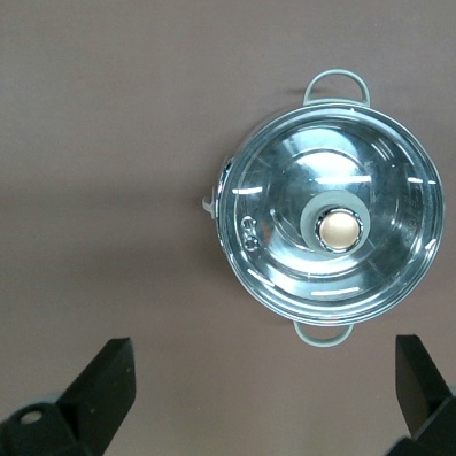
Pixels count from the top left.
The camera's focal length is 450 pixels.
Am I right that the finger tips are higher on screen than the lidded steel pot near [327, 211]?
no
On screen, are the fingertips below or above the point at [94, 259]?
below
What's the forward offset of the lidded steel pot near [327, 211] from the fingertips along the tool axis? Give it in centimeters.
26.5
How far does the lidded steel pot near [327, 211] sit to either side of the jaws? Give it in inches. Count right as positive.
1.8
